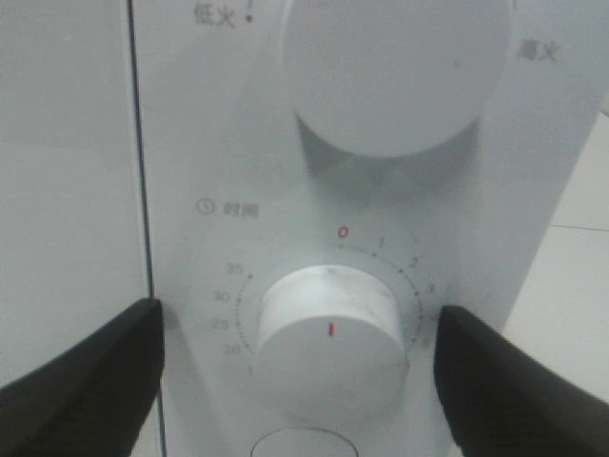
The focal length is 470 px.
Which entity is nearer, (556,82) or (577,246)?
(556,82)

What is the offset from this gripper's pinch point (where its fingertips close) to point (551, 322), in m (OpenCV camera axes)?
(0.145, 0.035, 0.164)

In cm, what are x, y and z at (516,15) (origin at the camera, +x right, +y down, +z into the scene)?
(3.8, -3.6, 8.8)

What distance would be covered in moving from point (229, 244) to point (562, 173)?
0.075 metres

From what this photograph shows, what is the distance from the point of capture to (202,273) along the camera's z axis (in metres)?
0.116

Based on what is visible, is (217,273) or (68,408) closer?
(68,408)

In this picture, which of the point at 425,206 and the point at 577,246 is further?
the point at 577,246

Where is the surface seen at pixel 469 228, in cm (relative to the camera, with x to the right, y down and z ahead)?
(3.7, 0.4, 10.9)

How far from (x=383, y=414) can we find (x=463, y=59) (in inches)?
4.21

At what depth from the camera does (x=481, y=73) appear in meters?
0.077

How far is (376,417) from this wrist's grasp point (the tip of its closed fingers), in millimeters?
42

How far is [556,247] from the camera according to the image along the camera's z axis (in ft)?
1.167

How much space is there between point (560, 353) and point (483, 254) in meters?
0.192

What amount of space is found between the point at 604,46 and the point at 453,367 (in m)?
0.073

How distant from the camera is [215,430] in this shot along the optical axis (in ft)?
0.474

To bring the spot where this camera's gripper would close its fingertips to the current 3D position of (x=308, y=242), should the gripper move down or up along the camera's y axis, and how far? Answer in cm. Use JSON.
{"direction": "up", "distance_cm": 2.4}

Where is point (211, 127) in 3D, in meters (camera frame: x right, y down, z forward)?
(-0.019, -0.017, 0.098)

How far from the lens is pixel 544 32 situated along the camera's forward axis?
3.51 inches

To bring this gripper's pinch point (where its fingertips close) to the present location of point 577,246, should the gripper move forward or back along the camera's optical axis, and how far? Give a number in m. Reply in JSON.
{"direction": "forward", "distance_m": 0.241}

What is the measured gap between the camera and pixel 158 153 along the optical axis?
0.101m

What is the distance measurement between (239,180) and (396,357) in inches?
2.10

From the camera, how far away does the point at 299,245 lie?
112 mm

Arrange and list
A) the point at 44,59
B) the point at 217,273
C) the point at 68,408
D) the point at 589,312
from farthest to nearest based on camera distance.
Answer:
1. the point at 589,312
2. the point at 217,273
3. the point at 44,59
4. the point at 68,408

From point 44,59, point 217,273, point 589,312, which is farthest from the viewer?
point 589,312

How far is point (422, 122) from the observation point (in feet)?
0.264

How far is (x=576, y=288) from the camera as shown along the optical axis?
0.316 meters

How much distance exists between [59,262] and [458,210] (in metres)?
0.094
